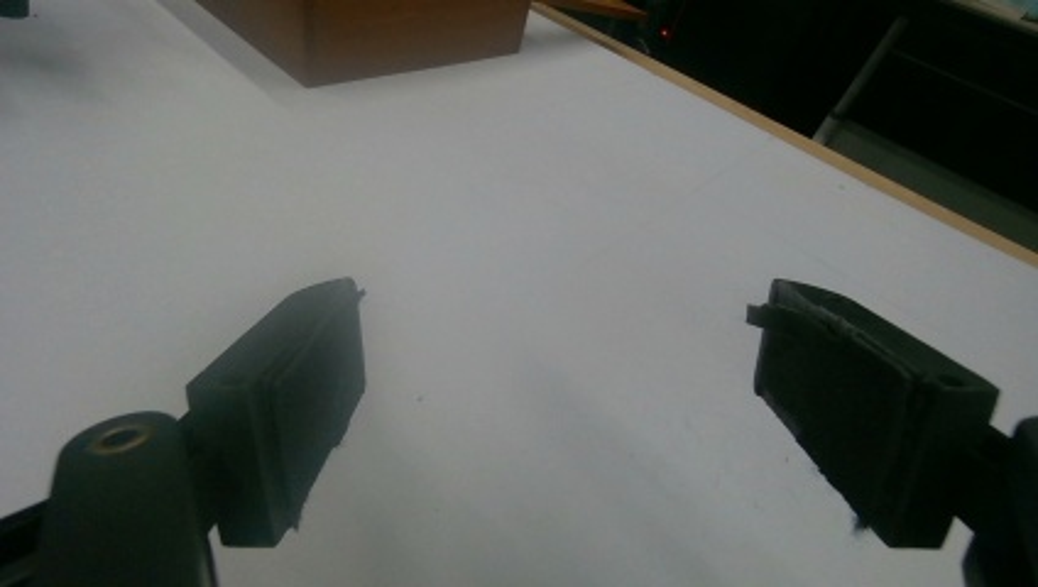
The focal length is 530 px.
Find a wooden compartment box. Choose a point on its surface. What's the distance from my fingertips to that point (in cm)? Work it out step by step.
Where the fingertips would meet: at (560, 324), depth ≈ 11.2 cm
Wooden compartment box: at (334, 42), depth ≈ 30.6 cm
Forward = object depth − fingertip depth = 30.6 − 11.2 = 19.4 cm
Right of the fingertips ≈ -11.5 cm
Down from the fingertips ≈ -15.1 cm
Straight-line distance = √(forward² + right² + down²) = √(19.4² + (-11.5)² + (-15.1)²) = 27.1 cm
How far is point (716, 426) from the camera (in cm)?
20.2
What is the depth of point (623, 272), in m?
0.256
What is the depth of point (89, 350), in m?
0.165
